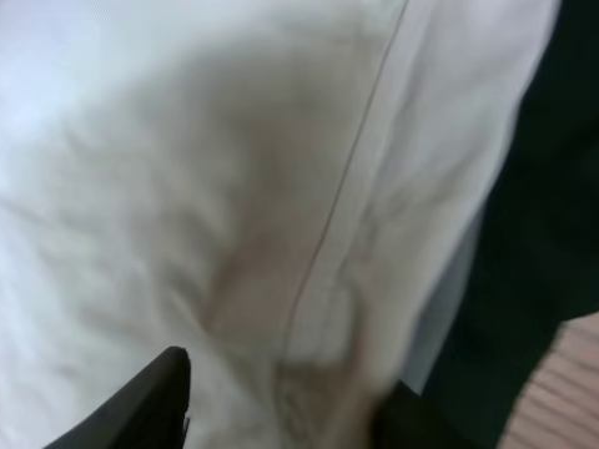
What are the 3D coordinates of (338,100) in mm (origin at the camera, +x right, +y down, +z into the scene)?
(13, -43, 142)

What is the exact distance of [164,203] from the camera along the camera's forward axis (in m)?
0.15

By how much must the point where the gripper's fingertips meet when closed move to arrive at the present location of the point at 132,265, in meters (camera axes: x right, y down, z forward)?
(-0.056, -0.019, 0.056)

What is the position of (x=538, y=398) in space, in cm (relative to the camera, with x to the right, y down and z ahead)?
(9.1, 6.7, 16.0)

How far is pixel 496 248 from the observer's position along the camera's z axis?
15.0cm

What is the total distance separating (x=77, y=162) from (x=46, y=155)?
14 millimetres

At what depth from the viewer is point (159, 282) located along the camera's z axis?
150mm

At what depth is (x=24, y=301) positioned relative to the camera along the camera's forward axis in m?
0.16

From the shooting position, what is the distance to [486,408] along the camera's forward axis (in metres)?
0.15

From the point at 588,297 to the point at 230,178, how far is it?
0.13m

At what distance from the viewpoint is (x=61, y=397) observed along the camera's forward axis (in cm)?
15.5

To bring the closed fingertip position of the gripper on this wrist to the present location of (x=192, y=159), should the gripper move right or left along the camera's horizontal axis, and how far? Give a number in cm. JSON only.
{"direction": "left", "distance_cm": 3.3}

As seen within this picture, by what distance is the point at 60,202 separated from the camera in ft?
0.50

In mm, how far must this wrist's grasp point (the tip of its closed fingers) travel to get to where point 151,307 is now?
74

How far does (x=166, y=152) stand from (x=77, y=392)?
101 millimetres

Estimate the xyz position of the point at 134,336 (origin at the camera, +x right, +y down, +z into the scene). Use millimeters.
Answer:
(-63, 43, 151)

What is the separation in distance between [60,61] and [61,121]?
2.3cm

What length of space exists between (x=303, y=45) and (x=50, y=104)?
101 mm

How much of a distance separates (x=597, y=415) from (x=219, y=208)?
0.16 m

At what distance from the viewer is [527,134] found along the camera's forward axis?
0.15 meters

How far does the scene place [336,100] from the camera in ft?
0.47

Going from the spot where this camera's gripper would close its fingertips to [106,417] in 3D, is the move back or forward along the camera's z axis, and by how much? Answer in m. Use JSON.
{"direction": "back", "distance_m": 0.036}
